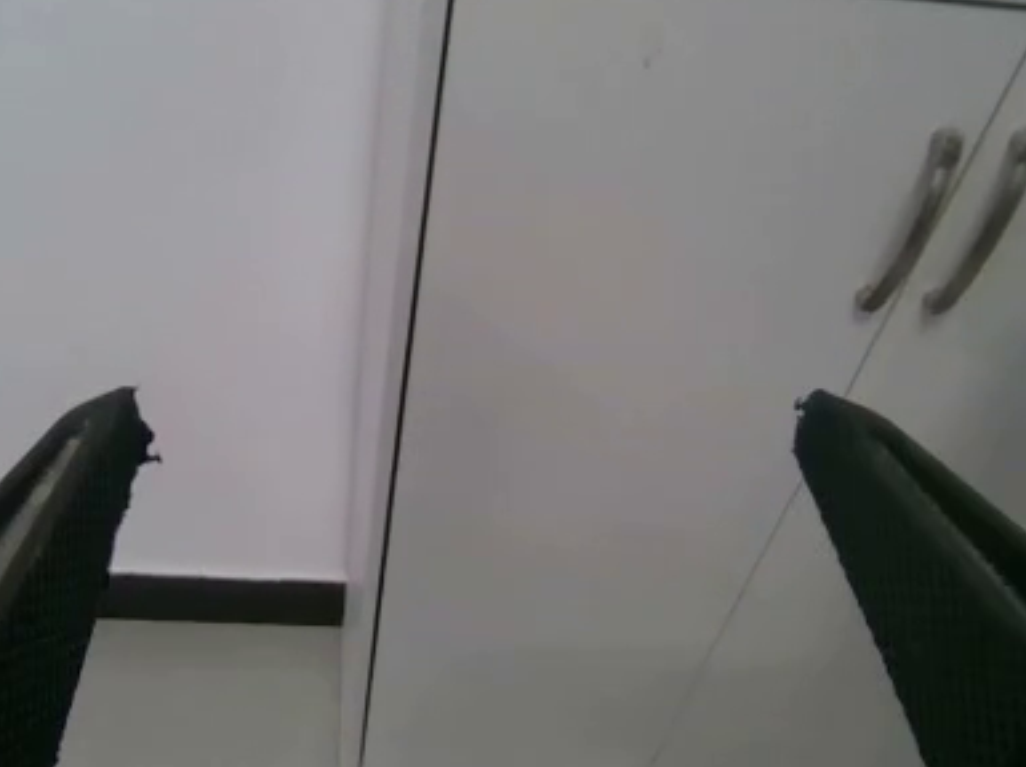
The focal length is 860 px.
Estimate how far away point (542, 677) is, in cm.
57.6
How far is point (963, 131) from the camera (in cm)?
35.5
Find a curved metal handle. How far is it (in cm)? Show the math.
Pixel: (944, 158)
Opposite edges: (872, 310), (956, 132)
Apparent span = sqrt((956 - 872)^2 + (310 - 132)^2) = 197 px
True span: about 8.2 cm
Distance from the camera = focal length * true span / apparent span = 860 * 8.2 / 197 = 35.8 cm
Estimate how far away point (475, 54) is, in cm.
31.9
